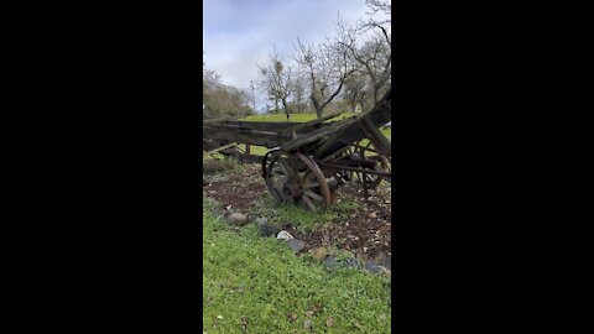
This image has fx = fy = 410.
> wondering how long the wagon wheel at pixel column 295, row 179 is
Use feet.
3.1
